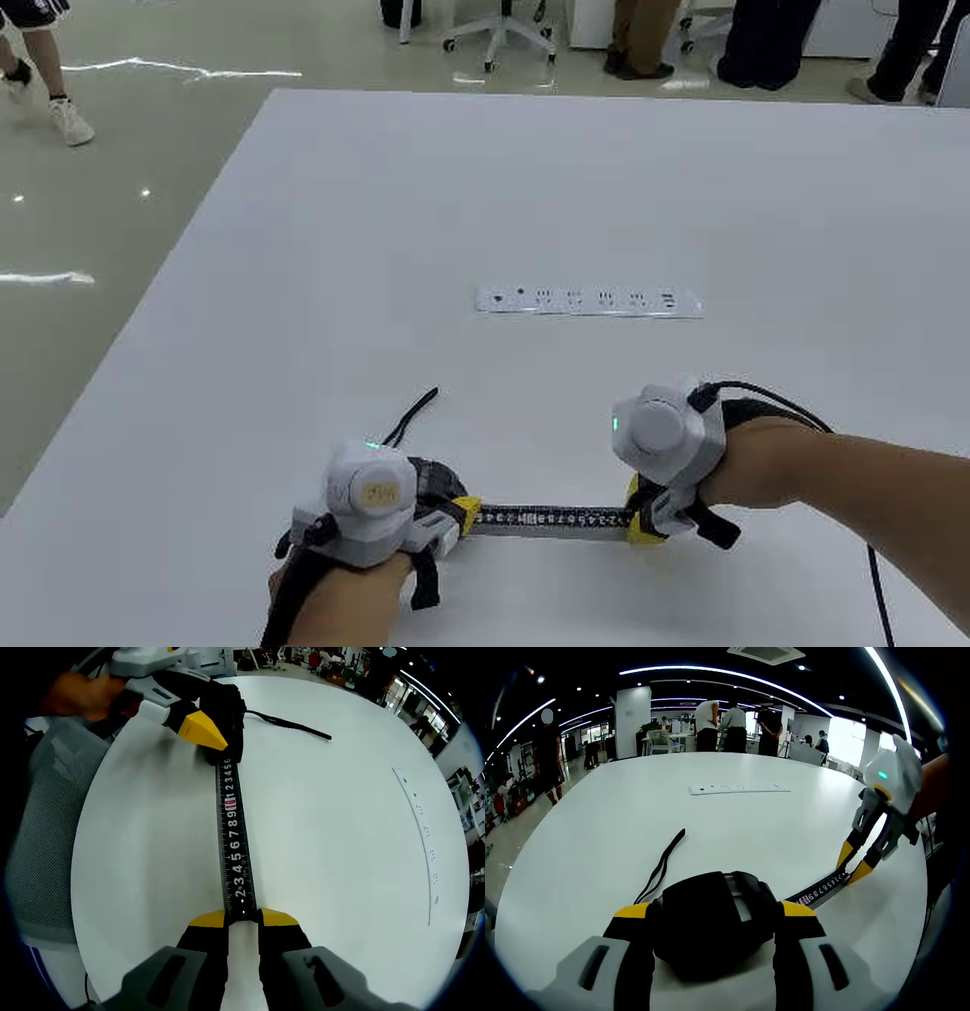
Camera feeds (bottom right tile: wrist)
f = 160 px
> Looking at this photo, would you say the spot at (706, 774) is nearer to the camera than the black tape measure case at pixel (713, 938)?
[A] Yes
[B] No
[B] No
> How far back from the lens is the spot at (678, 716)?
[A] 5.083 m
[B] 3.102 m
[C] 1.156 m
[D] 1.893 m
[A] 5.083 m
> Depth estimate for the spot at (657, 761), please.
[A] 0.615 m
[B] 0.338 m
[A] 0.615 m
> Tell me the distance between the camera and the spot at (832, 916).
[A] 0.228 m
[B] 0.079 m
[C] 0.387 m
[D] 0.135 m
[D] 0.135 m
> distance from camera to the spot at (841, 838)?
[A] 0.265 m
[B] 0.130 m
[A] 0.265 m
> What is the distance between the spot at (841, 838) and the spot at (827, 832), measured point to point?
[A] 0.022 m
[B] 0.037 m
[B] 0.037 m
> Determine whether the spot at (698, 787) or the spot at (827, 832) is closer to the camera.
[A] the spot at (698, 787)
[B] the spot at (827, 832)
[B] the spot at (827, 832)
